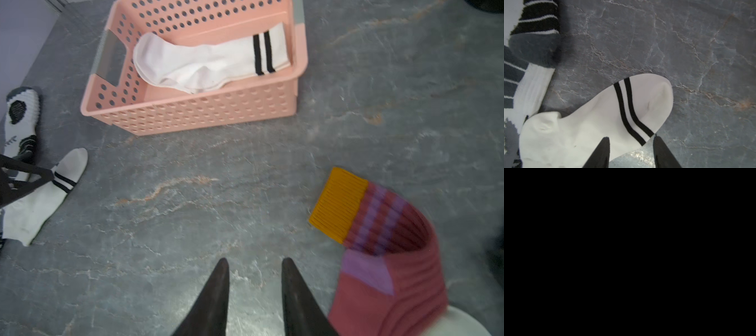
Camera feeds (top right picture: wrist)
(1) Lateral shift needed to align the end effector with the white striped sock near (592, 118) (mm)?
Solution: left by 43 millimeters
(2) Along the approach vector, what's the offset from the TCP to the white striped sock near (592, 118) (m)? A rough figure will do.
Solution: 0.03 meters
